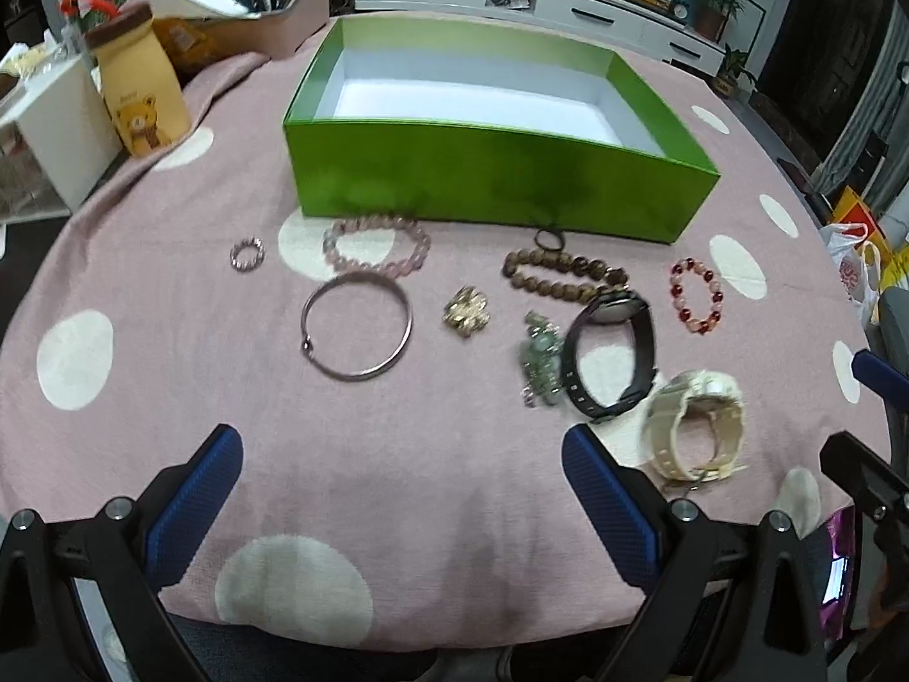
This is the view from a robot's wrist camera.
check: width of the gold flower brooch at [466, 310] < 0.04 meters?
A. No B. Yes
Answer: B.
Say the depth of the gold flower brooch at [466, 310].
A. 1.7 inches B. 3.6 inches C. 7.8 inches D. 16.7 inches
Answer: C.
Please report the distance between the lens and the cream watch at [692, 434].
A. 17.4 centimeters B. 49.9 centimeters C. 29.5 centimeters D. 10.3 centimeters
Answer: A.
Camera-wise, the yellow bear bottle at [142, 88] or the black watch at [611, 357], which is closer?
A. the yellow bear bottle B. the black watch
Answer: B.
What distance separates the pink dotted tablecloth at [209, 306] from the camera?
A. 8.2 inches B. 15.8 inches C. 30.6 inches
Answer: A.
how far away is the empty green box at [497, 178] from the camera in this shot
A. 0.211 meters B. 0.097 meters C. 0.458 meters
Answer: A.
